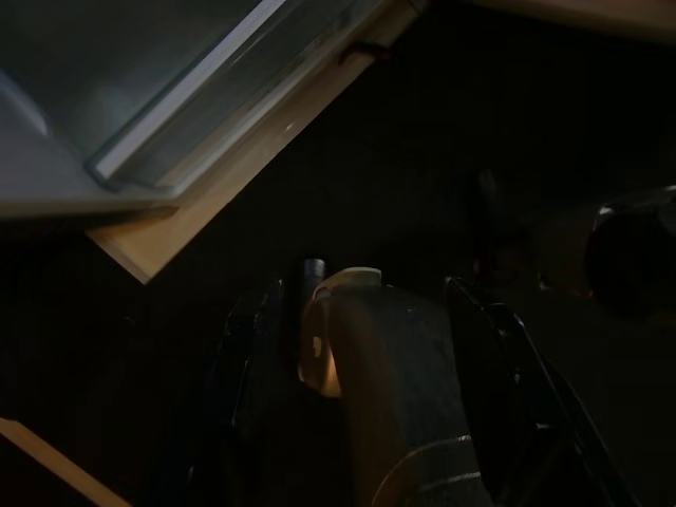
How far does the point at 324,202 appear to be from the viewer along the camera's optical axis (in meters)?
0.692

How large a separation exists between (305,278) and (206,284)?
0.159 meters

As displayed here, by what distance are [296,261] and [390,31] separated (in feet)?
1.278

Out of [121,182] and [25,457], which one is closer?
[121,182]

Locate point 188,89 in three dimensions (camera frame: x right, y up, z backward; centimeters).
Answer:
(-11.8, 12.6, -33.0)

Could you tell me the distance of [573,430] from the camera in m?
0.066

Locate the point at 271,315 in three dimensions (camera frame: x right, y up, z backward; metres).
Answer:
(-0.016, -0.014, -0.099)

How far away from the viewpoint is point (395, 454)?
0.472 ft

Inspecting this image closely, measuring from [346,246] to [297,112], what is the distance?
0.224 m

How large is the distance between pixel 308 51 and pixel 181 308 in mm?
430

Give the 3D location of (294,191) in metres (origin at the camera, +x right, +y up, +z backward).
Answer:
(-0.075, 0.097, -0.683)

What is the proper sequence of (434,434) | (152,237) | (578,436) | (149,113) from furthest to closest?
(152,237)
(149,113)
(434,434)
(578,436)

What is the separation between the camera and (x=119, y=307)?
67.1cm

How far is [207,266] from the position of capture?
67.8 cm

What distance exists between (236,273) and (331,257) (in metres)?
0.154

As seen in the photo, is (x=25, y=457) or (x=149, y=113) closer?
(x=149, y=113)

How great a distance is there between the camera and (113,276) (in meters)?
0.665

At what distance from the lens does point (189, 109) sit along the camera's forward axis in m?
0.359

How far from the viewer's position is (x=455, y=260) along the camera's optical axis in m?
0.711

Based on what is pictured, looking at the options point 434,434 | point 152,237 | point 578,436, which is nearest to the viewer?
point 578,436

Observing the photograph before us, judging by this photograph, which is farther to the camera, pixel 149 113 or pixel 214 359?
pixel 149 113

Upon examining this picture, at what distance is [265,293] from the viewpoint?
0.311ft

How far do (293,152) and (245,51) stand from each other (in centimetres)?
32.9
